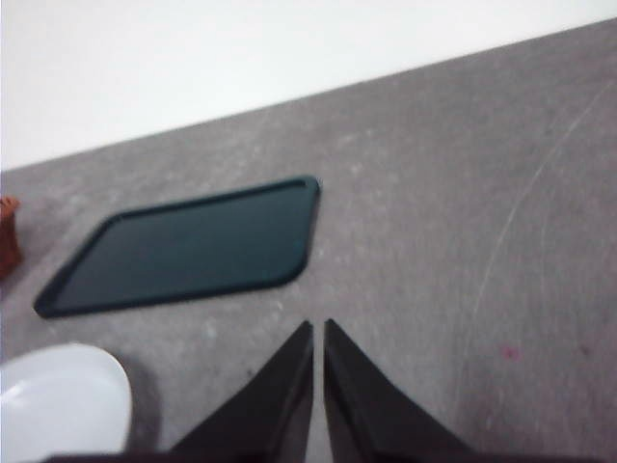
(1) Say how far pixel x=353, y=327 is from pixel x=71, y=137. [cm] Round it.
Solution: Around 70 centimetres
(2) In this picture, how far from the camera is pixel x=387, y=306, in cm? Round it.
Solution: Around 29 centimetres
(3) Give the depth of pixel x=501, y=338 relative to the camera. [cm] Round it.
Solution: Around 25 centimetres
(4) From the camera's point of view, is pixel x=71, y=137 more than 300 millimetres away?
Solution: Yes
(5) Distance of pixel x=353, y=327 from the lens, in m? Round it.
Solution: Around 0.29 metres
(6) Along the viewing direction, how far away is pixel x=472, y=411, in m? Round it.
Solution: Around 0.22 metres
